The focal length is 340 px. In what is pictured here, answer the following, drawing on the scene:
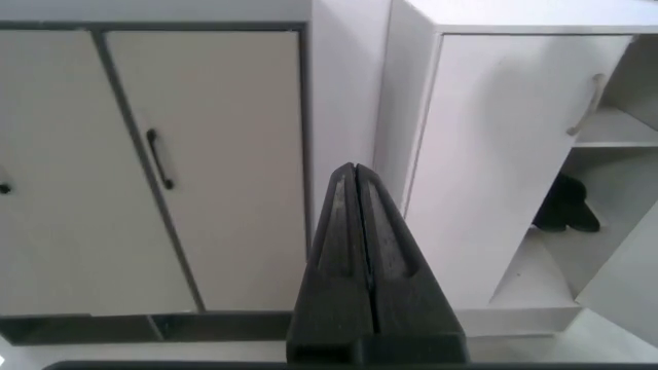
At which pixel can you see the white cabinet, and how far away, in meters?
(494, 185), 0.526 meters

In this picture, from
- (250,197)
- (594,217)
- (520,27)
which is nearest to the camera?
(520,27)

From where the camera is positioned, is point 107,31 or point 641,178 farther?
point 641,178

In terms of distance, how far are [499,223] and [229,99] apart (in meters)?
0.482

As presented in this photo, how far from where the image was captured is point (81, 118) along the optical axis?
0.454 metres

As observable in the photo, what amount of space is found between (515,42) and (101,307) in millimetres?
901

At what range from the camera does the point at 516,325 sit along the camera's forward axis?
83.8 centimetres

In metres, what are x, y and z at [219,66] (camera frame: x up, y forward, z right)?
(0.150, 0.407, -0.127)

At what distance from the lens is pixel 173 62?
40.5cm

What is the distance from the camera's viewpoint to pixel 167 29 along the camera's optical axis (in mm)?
384

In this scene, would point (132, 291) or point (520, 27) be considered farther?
point (132, 291)

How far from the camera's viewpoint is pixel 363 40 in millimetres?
636

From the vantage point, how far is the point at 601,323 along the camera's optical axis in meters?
0.867

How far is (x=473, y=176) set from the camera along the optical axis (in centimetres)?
51.2

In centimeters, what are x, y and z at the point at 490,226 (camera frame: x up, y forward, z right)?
(-6.2, 58.8, 28.9)

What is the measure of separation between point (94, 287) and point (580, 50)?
0.908 metres

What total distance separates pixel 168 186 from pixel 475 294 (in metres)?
0.642

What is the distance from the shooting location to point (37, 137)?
0.472 metres
